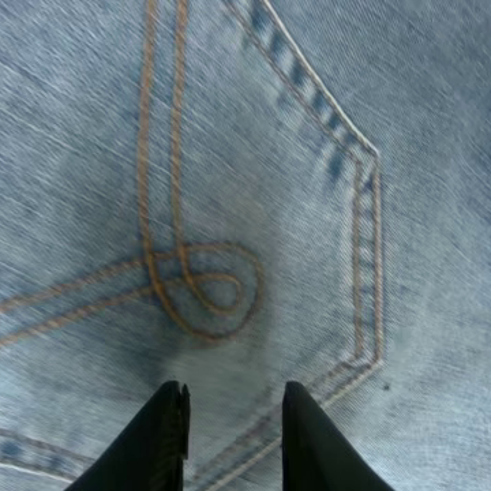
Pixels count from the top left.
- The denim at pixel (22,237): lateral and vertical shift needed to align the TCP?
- Left: 0.044m, up: 0.033m.
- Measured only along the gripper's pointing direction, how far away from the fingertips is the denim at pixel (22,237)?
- Around 0.013m.
